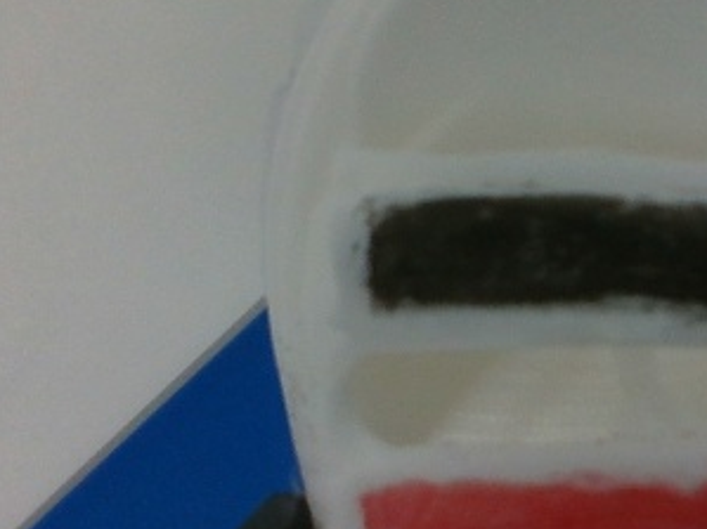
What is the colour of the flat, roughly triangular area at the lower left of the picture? Blue
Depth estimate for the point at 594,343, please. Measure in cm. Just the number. 8.6
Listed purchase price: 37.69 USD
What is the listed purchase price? The listed purchase price is 37.69 USD.
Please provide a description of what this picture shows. The picture is a blurry close-up of a whitish object with a rounded edge bearing a black strip and a red strip, against a pale surface and a blue area.
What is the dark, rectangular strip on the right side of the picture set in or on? A whitish object with a rounded edge
